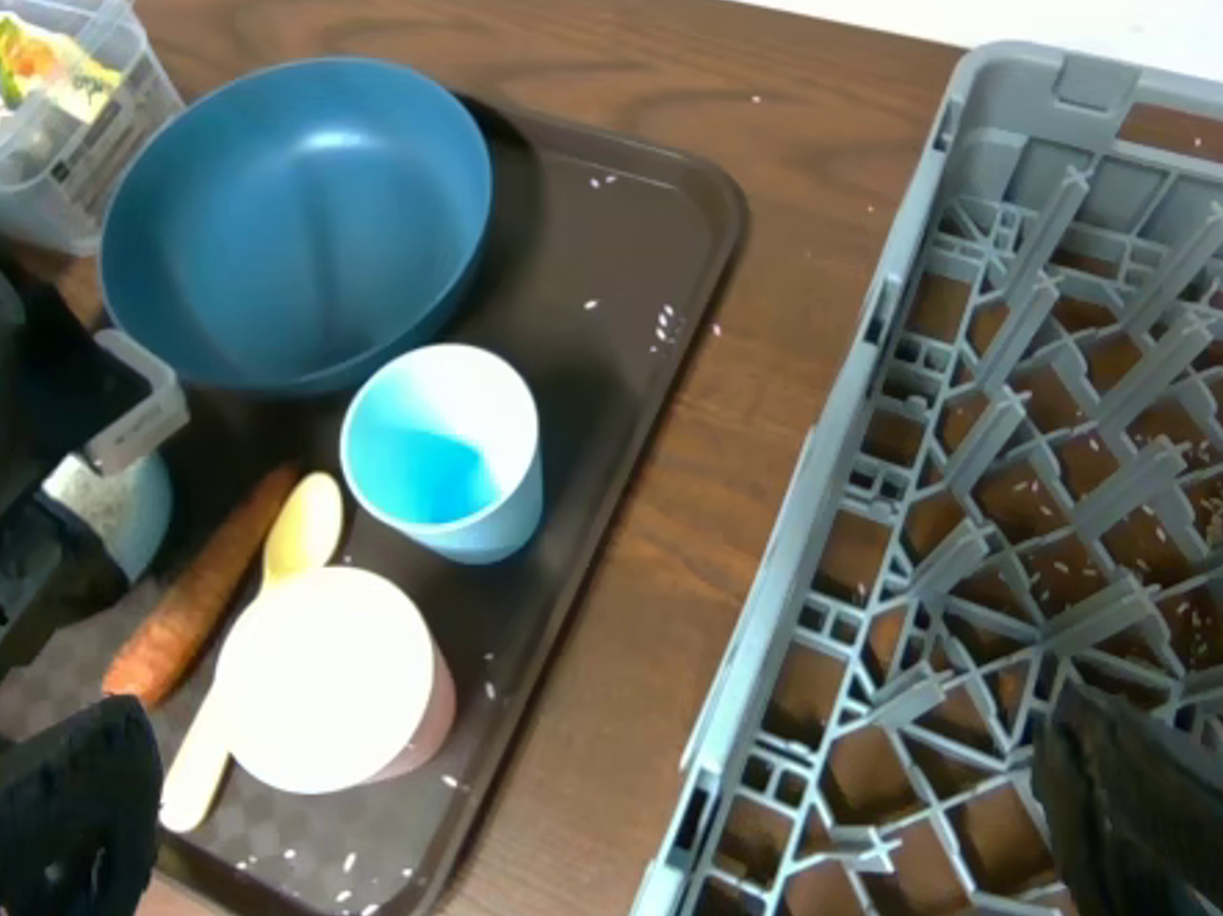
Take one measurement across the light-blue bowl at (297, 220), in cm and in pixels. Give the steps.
Actual size ≈ 19.6 cm
Edge pixels: (106, 226), (485, 226)
Size in the image = 485 - 106 = 379 px
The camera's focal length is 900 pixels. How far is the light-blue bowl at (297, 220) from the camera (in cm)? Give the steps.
Distance = focal length * actual size / size in the image = 900 * 19.6 / 379 = 46.5 cm
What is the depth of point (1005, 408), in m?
0.323
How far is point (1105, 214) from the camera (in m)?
0.418
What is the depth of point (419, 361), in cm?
35.6
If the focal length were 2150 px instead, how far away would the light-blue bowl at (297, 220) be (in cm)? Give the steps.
Distance = focal length * actual size / size in the image = 2150 * 19.6 / 379 = 111.2 cm
